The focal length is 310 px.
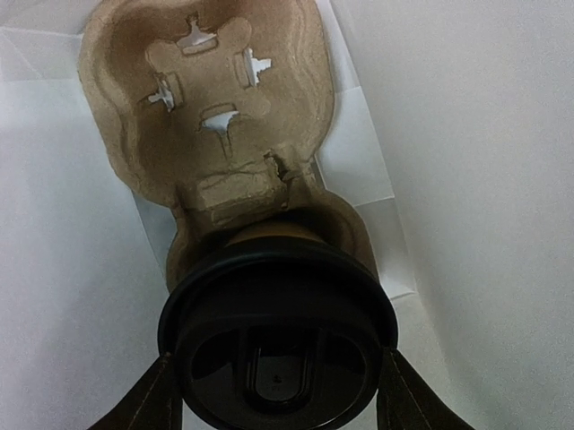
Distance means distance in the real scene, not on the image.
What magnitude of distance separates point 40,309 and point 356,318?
153 mm

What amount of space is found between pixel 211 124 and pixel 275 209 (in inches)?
1.96

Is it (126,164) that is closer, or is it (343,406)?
(343,406)

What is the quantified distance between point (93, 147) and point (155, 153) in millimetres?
43

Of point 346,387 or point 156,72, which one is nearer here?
point 346,387

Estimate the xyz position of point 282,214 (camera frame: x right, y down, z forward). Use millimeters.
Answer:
(1, 0, 145)

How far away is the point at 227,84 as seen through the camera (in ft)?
0.42

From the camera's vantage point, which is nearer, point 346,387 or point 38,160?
point 346,387

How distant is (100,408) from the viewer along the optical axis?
136mm

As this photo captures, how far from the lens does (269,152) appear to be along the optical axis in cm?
13.8

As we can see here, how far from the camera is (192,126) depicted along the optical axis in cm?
13.4

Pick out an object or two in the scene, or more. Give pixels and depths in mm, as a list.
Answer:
- pulp carrier [206, 107]: 132 mm
- black lid [277, 348]: 87 mm

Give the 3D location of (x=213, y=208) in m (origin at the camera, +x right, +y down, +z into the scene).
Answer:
(-0.031, -0.003, 0.141)

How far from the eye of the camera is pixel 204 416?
0.09 metres

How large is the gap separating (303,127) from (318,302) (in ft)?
0.26

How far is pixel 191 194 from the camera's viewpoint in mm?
140

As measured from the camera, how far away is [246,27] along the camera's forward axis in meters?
0.12

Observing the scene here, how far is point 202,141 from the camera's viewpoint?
0.14 meters
